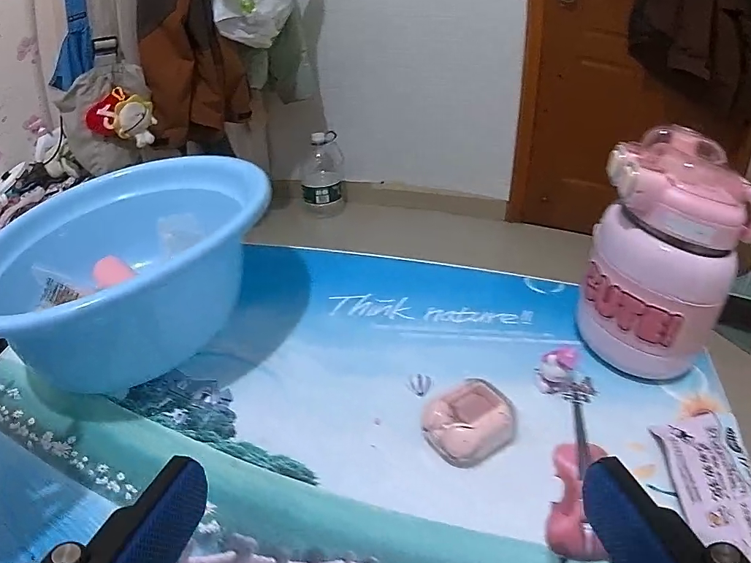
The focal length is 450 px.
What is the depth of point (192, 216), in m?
0.358
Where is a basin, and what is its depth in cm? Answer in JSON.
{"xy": [123, 338], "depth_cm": 21.2}
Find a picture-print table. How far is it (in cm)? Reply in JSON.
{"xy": [321, 447], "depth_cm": 23.5}
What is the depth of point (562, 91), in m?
1.277
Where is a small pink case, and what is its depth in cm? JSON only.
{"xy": [470, 422], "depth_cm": 21.8}
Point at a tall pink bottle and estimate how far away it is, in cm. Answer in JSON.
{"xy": [664, 280], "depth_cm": 22.7}
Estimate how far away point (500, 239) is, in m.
1.544
